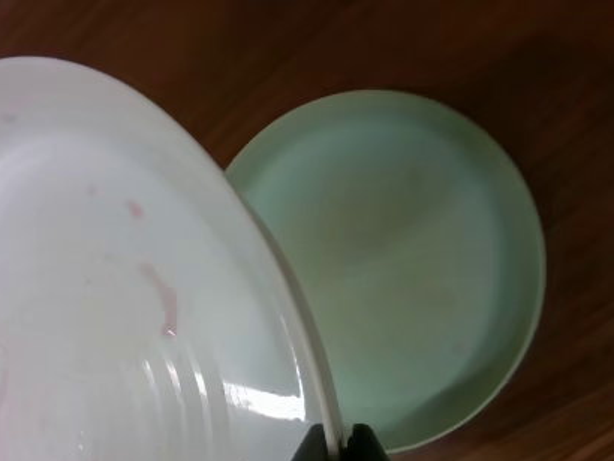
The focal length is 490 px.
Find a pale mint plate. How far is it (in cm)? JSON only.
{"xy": [382, 187], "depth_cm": 25.7}
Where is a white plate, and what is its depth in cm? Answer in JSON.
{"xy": [99, 391], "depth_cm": 12.6}
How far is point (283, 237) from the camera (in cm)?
27.4
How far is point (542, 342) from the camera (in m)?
0.230
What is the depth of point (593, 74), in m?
0.233
